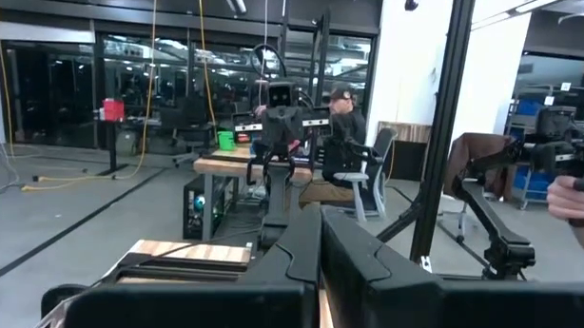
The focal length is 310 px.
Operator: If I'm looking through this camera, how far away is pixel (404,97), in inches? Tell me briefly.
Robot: Pixel (404,97) sits 174.4 in from the camera.
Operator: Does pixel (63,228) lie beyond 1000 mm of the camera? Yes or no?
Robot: yes
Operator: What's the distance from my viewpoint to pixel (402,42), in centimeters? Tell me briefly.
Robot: The range from the camera to pixel (402,42) is 430.8 cm.
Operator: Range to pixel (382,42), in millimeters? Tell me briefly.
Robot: From the viewpoint of this photo, pixel (382,42) is 4313 mm away.
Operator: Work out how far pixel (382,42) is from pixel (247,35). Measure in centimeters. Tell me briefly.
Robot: The distance from pixel (382,42) to pixel (247,35) is 189.3 cm.
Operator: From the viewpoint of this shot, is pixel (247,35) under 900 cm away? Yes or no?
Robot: yes
